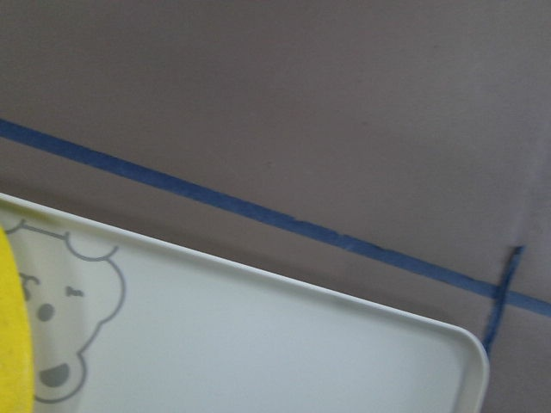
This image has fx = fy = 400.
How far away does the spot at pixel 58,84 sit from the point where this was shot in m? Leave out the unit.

0.243

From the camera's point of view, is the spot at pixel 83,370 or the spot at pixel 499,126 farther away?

spot at pixel 499,126

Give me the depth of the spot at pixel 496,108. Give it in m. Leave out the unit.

0.297

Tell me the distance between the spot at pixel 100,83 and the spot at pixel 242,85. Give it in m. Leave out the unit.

0.088

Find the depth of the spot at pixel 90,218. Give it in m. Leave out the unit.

0.243

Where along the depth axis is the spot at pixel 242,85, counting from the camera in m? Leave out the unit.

0.263

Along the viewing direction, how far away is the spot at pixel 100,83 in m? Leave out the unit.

0.247

